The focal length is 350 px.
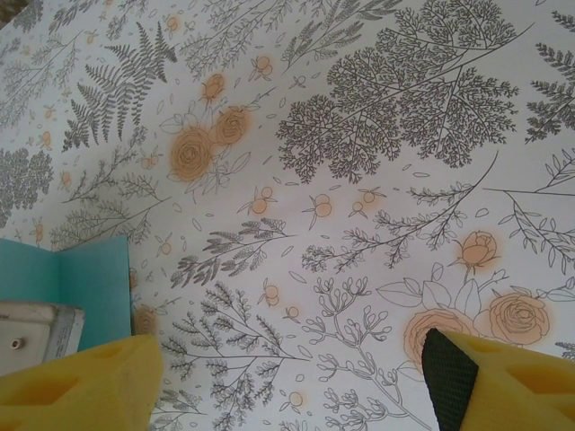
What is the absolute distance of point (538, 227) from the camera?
18.1 cm

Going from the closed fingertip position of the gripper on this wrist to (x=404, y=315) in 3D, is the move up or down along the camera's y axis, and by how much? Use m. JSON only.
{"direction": "down", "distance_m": 0.023}

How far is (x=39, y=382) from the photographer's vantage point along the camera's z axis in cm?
6.8

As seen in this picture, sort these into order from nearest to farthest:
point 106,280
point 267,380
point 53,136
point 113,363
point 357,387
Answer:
point 113,363 → point 357,387 → point 267,380 → point 106,280 → point 53,136

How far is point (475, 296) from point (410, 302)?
35 mm

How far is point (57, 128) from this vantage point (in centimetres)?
35.5

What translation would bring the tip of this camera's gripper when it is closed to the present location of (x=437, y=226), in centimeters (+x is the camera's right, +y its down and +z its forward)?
(8.3, -2.9, 10.8)

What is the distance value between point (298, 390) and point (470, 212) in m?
0.151

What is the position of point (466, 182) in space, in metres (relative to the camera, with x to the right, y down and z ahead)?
(0.100, -0.018, 0.197)

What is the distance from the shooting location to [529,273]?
0.180 meters

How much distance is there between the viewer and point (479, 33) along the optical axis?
0.662ft

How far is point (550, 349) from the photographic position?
17.3 cm

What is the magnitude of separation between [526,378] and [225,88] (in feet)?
0.856

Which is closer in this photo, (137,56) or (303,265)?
(303,265)

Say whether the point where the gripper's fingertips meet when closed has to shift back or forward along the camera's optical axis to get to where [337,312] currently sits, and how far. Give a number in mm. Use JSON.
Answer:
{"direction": "forward", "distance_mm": 126}

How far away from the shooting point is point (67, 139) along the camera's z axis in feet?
1.136

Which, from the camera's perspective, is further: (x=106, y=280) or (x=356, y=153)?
(x=106, y=280)

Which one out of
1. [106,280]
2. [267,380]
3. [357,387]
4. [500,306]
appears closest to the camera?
[500,306]

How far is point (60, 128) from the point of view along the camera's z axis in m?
0.353

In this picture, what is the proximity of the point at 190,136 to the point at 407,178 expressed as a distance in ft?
0.563

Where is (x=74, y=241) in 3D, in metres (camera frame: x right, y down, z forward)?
(-0.204, 0.025, 0.328)

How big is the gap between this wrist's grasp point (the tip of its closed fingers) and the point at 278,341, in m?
0.148

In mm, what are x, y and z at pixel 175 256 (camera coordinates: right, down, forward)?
(-90, 32, 276)

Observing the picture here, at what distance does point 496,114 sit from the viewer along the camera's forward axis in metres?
0.194

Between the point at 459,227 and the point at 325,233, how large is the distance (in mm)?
79

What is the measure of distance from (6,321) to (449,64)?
279 mm

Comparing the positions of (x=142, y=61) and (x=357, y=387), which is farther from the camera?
(x=142, y=61)
